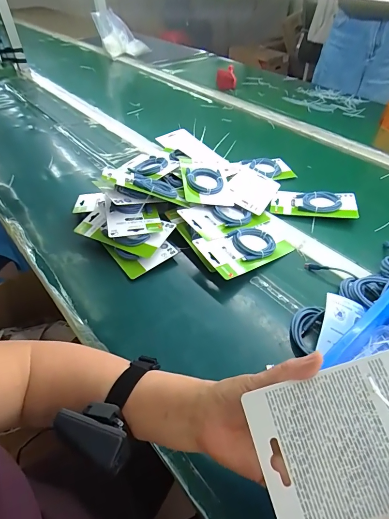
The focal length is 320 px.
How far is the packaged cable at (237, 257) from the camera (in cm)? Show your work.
Endpoints: (207, 262), (290, 243)
Actual size ≈ 15.9 cm
Size in the image = sqrt((290 - 207)^2 + (262 - 243)^2) = 85 px
Depth = focal length * actual size / size in the image = 320 * 15.9 / 85 = 59.9 cm
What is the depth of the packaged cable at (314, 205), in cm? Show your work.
Endpoints: (271, 201), (357, 206)
Actual size ≈ 19.3 cm
Size in the image = sqrt((357 - 271)^2 + (206 - 201)^2) = 86 px
Depth = focal length * actual size / size in the image = 320 * 19.3 / 86 = 71.8 cm
